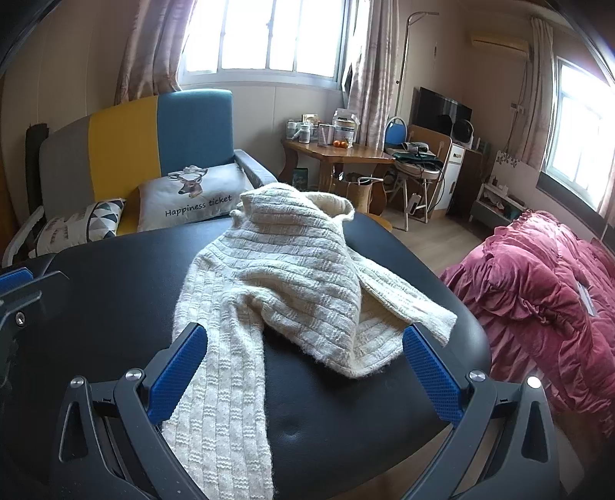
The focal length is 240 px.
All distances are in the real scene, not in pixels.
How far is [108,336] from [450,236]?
2.18 meters

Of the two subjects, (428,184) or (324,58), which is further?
(428,184)

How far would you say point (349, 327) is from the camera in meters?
0.26

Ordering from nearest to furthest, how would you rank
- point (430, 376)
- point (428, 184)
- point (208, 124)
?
point (430, 376) → point (208, 124) → point (428, 184)

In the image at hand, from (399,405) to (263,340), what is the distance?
0.20m

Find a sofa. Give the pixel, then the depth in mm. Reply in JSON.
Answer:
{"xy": [127, 146], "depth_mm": 788}

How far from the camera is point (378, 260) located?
47.0cm

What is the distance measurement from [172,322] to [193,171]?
0.85 metres

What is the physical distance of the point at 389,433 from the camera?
202 mm

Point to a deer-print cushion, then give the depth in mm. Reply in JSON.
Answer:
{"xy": [191, 197], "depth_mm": 854}

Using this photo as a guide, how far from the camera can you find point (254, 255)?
38.8cm

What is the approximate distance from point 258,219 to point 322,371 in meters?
0.28

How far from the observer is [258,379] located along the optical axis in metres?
0.24

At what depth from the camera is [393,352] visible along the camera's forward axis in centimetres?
28.2

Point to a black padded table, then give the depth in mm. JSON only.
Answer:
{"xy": [115, 308], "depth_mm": 295}

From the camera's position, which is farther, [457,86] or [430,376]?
[457,86]

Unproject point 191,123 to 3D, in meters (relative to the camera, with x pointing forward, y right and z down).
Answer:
(0.912, -0.531, -0.642)

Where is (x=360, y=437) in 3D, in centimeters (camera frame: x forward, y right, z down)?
(20.0, 6.4, 19.9)

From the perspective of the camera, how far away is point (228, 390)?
0.752ft

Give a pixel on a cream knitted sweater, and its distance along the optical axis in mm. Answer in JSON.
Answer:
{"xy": [276, 269], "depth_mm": 337}

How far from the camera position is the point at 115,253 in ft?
1.31
